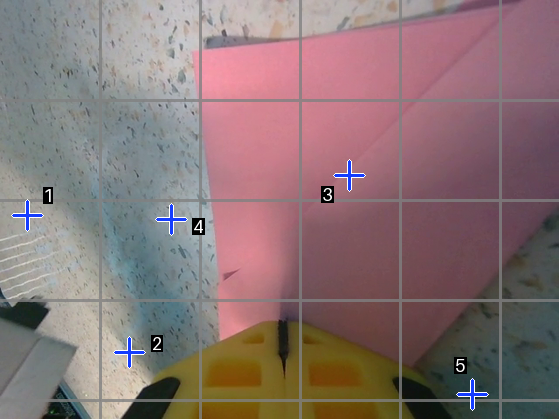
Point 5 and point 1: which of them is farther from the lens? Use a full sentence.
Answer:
Between point 5 and point 1, the greater distance from the camera belongs to point 1.
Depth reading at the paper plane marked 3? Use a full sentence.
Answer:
Along the camera's viewing axis, the paper plane marked 3 is 6.8 centimetres out.
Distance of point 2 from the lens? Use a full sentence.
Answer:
The distance from the camera to point 2 is 19.5 centimetres.
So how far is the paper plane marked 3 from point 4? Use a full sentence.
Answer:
The estimated distance from point 4 to the paper plane marked 3 is 7.3 centimetres.
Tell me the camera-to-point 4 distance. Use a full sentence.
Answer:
The camera sees point 4 at a depth of 11.9 centimetres.
